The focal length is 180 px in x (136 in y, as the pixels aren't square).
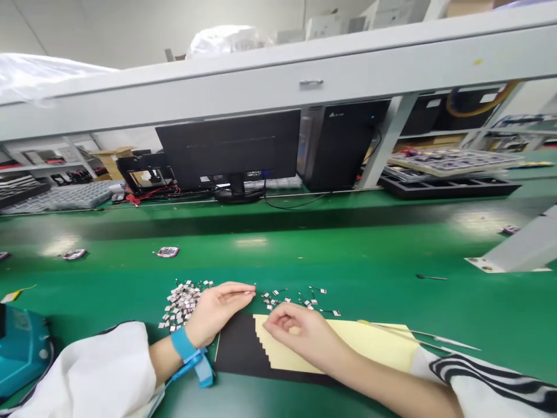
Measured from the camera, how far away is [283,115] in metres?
0.572

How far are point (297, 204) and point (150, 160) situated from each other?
0.596 metres

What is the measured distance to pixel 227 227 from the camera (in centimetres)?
51.9

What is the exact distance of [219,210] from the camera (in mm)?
601

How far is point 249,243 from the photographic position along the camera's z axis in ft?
1.506

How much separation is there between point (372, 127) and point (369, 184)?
0.249m

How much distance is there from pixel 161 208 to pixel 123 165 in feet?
0.888

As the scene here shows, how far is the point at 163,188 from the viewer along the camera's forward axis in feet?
2.138

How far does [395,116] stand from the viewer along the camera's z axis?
59.7cm

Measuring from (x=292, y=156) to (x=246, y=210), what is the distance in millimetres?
294

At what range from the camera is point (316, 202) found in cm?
67.5

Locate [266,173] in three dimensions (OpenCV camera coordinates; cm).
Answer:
(-4.5, -17.0, 66.5)

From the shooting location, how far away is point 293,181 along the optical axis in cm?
76.1

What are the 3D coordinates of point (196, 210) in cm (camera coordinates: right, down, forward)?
(-28.6, 0.7, 58.9)

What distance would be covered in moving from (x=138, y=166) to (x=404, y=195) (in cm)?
93.9

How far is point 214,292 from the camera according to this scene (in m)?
0.257

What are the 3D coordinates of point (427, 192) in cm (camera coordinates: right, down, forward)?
(44.2, -6.4, 70.1)
